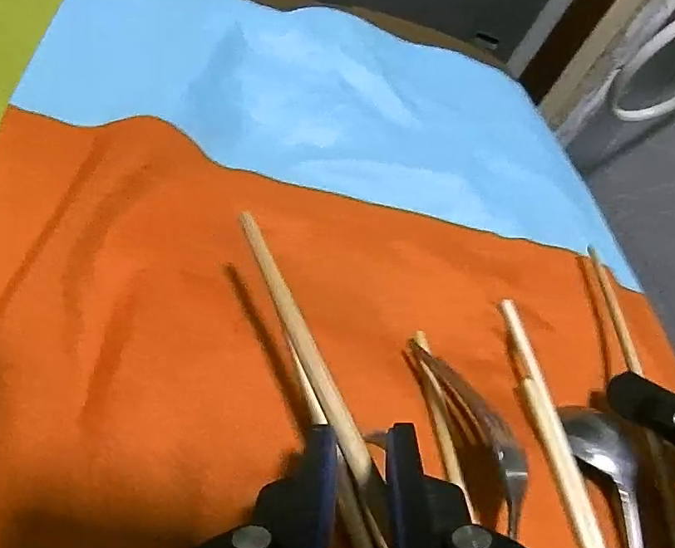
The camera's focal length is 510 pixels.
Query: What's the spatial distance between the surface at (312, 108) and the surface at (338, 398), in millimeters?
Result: 159 mm.
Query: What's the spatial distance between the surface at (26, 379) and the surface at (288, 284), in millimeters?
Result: 93 mm.
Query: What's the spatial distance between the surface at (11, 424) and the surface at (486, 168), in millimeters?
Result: 255 mm.
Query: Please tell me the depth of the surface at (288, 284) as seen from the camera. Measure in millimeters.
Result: 176 mm.
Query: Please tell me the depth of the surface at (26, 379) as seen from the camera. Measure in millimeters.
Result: 120 mm.
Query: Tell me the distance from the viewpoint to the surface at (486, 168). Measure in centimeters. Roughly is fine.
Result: 27 cm.
